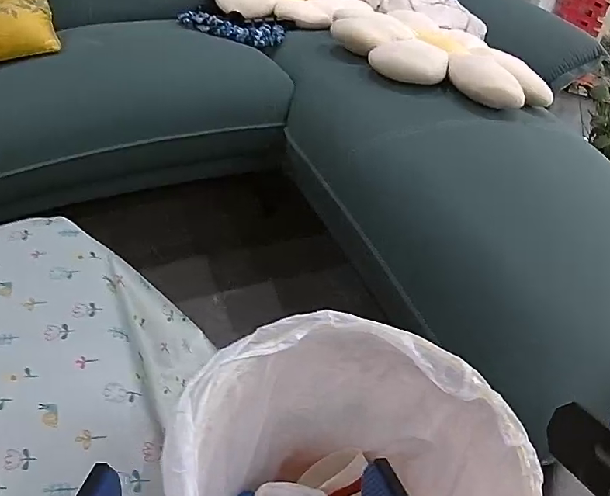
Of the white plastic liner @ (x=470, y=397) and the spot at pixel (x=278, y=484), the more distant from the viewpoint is the spot at pixel (x=278, y=484).
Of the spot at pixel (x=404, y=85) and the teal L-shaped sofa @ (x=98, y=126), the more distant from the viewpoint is the spot at pixel (x=404, y=85).
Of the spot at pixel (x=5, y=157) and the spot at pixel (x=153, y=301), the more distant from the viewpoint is the spot at pixel (x=5, y=157).
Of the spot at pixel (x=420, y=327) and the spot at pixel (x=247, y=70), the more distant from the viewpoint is the spot at pixel (x=247, y=70).
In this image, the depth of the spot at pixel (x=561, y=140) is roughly 877 mm.
